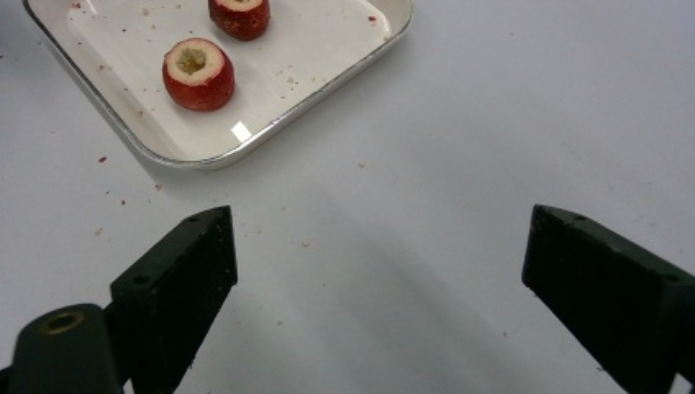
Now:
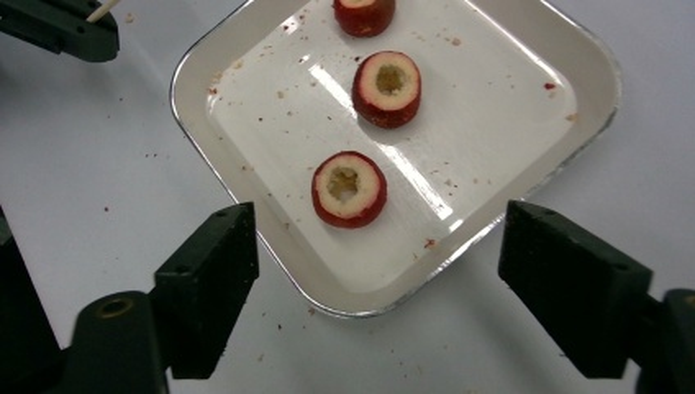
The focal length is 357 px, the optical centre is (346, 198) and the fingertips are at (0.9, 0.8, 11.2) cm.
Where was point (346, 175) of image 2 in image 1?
[196, 61]
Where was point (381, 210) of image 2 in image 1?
[230, 97]
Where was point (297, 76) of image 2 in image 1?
[163, 0]
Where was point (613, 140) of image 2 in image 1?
[418, 57]
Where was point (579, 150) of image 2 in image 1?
[384, 44]
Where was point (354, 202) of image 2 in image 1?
[200, 73]
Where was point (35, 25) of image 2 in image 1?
out of view
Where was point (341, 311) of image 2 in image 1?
[179, 159]
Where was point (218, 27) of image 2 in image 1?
out of view
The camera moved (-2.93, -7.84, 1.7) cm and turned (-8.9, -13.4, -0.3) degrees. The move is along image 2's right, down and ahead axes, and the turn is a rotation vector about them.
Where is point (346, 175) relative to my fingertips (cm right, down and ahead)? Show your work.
Same point in image 1: (196, 61)
Lens distortion: small
Corrected for the turn = (196, 61) rotated by (8.9, 13.4, 0.3) degrees = (281, 4)
Disparity in y = 4 - 175 = -171 px
Pixels from centre = 4 - 198 = -194 px
Depth = (focal length × move down - pixels from centre × move ahead) / disparity = (357 × (-7.84) - (-194) × 1.7) / (-171) = (-2798.88 - (-329.8)) / (-171) = -2469.08 / (-171) = 14.4 cm
Right of the camera = (x - centre x) × depth / focal length = (346 - 346) × 14.4 / 357 = 0.0 cm
Down from the camera = (y - centre y) × depth / focal length = (175 - 198) × 14.4 / 357 = -0.9 cm
Offset = (right, down, depth) - fingertips = (0.0, -0.9, 14.4) - (0.9, 0.8, 11.2) = (-0.9, -1.7, 3.2) cm
Would closing now pinch that exact spot? no
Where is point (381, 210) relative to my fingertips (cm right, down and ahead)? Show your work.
Same point in image 1: (230, 97)
Lens distortion: small
Corrected for the turn = (230, 97) rotated by (8.9, 13.4, 0.3) degrees = (314, 40)
Disparity in y = 40 - 210 = -170 px
Pixels from centre = 40 - 198 = -158 px
Depth = (focal length × move down - pixels from centre × move ahead) / disparity = (357 × (-7.84) - (-158) × 1.7) / (-170) = (-2798.88 - (-268.6)) / (-170) = -2530.28 / (-170) = 14.9 cm
Right of the camera = (x - centre x) × depth / focal length = (381 - 346) × 14.9 / 357 = 1.5 cm
Down from the camera = (y - centre y) × depth / focal length = (210 - 198) × 14.9 / 357 = 0.5 cm
Offset = (right, down, depth) - fingertips = (1.5, 0.5, 14.9) - (0.9, 0.8, 11.2) = (0.6, -0.3, 3.7) cm
Would closing now pinch that exact spot? no
